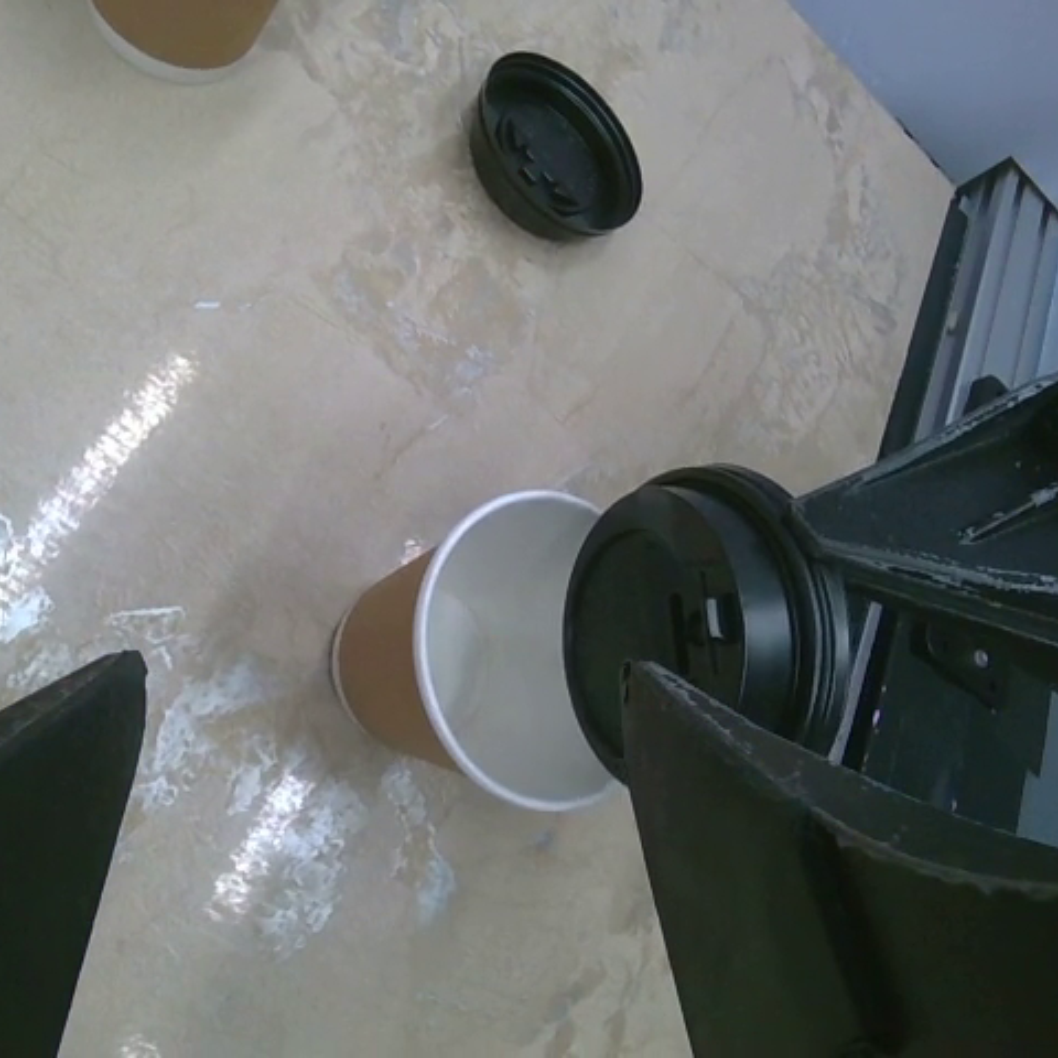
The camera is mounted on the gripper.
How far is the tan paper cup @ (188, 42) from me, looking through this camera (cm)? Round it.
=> I'd say 31 centimetres.
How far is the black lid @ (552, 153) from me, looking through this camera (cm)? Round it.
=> I'd say 40 centimetres.
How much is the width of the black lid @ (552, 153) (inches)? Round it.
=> Something like 3 inches.
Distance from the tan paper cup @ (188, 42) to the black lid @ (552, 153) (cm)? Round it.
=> Close to 17 centimetres.
